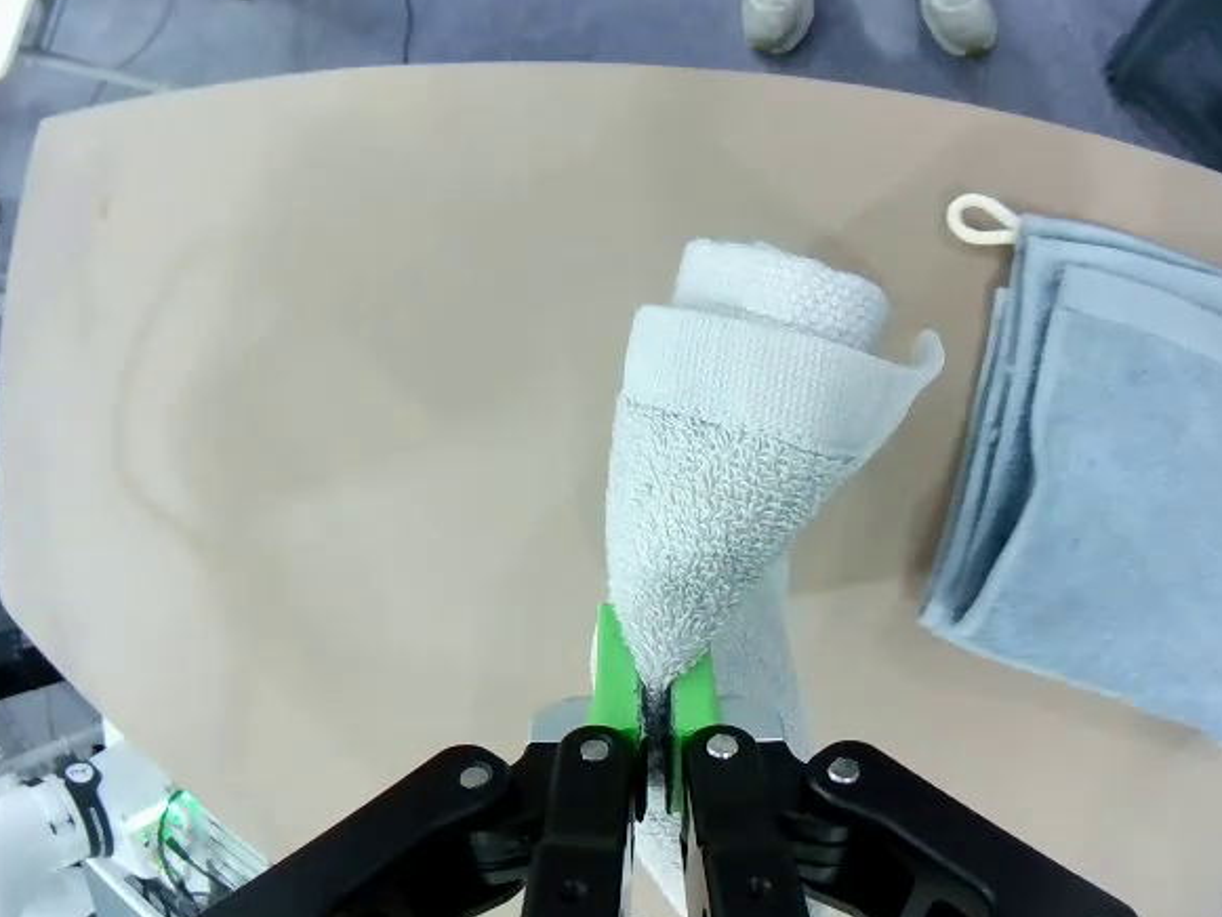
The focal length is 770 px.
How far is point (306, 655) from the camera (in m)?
0.471
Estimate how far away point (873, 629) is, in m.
0.327
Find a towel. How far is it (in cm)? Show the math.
Location: (758, 396)
Endpoints: (672, 679), (816, 262)
Span in pixels = sqrt((816 - 672)^2 + (679 - 262)^2) = 441 px
Real span: about 7.2 cm
Depth = focal length * real span / span in pixels = 770 * 7.2 / 441 = 12.6 cm
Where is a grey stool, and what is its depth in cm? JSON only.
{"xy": [1210, 57], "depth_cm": 71.0}
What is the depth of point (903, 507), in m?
0.320
